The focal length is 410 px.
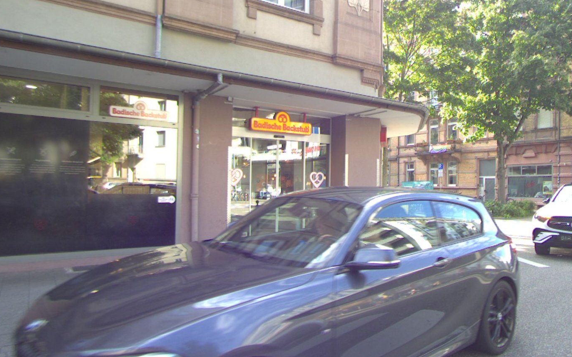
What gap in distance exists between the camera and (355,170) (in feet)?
32.3

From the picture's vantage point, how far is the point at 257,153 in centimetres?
1909

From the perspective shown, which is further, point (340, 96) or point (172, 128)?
point (340, 96)

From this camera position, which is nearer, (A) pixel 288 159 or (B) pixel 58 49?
(B) pixel 58 49

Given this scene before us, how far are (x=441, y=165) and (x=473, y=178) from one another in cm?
319

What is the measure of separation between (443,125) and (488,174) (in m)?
5.79

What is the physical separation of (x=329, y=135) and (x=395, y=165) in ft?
100

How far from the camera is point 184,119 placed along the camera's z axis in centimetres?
775

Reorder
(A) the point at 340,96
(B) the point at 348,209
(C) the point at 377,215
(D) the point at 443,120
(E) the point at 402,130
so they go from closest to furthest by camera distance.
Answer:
(C) the point at 377,215 → (B) the point at 348,209 → (A) the point at 340,96 → (E) the point at 402,130 → (D) the point at 443,120

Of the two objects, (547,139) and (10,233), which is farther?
(547,139)

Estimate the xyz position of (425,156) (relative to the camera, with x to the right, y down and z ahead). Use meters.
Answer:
(12.40, -1.85, 35.90)

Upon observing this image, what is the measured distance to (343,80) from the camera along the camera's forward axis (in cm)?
981

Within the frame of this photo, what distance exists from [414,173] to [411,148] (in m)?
2.17

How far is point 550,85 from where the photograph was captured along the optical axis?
2216 cm

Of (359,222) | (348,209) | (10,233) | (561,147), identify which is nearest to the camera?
(348,209)

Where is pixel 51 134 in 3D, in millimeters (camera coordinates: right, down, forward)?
(-3667, -668, 6673)

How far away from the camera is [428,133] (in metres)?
36.2

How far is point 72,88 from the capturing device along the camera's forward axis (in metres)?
7.61

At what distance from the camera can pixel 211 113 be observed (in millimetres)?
8003

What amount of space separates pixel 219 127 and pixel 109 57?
2.45 metres

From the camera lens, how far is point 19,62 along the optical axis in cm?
642

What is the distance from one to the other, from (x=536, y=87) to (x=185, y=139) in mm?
22458

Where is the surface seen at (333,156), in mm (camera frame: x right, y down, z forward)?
(1162, -511, 9922)
